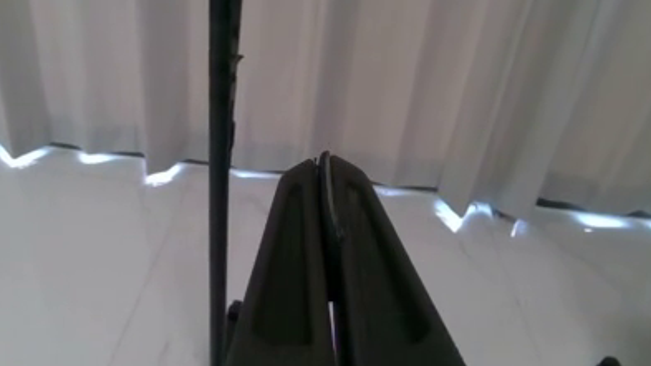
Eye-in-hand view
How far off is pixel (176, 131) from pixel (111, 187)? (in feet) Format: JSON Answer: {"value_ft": 0.7}
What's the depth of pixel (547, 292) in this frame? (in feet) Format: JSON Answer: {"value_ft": 4.1}
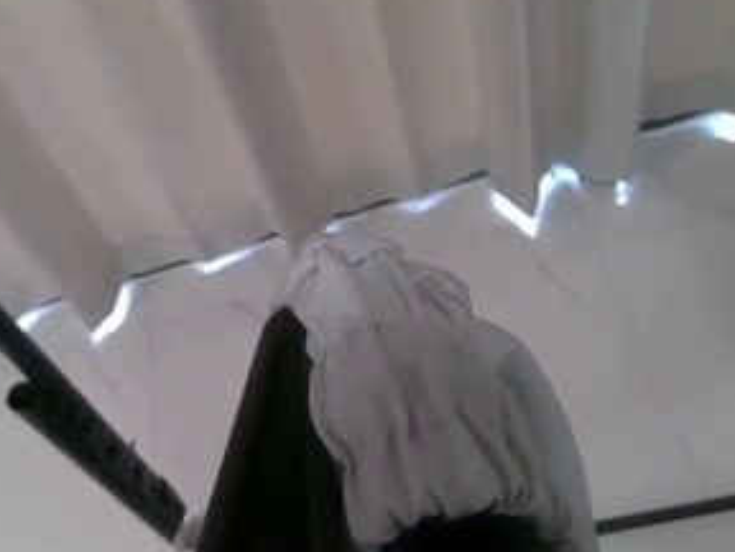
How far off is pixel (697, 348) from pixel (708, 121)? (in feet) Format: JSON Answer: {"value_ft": 1.5}
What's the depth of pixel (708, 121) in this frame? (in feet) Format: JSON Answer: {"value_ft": 5.1}
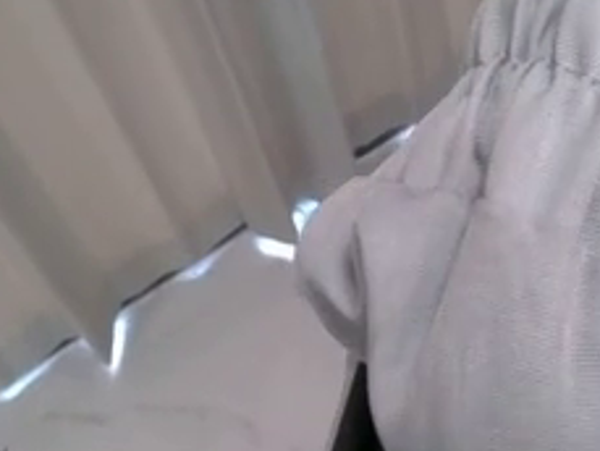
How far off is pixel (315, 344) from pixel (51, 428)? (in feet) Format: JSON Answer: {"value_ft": 1.6}
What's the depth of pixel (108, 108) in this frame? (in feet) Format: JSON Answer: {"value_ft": 4.7}
